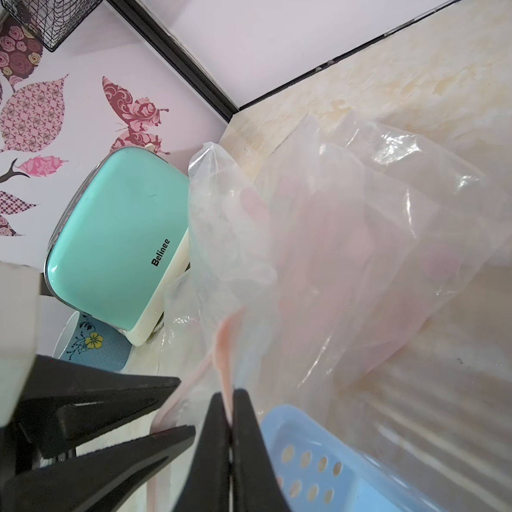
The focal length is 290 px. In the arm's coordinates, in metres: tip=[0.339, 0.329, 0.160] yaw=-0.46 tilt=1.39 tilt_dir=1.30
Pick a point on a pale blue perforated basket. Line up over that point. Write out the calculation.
Pale blue perforated basket: at (328, 478)
Where the gripper would land: (412, 487)
Error right in the picture ≈ -0.036 m
Error up in the picture ≈ 0.005 m
Picture right, in the arm's axes = (cos(yaw), sin(yaw)) = (cos(-0.46), sin(-0.46)) = (0.896, -0.444)
Picture up, in the arm's axes = (-sin(yaw), cos(yaw)) = (0.444, 0.896)
Move = error right × picture right + error up × picture up = -0.036 × (0.896, -0.444) + 0.005 × (0.444, 0.896) = (-0.030, 0.020) m
New position = tip + move = (0.339, 0.329) + (-0.030, 0.020) = (0.309, 0.349) m
Length of the move = √((-0.030)² + 0.020²) = 0.036 m
Lined up before the move (within 0.02 m)? 0.036 ≥ 0.02, so no
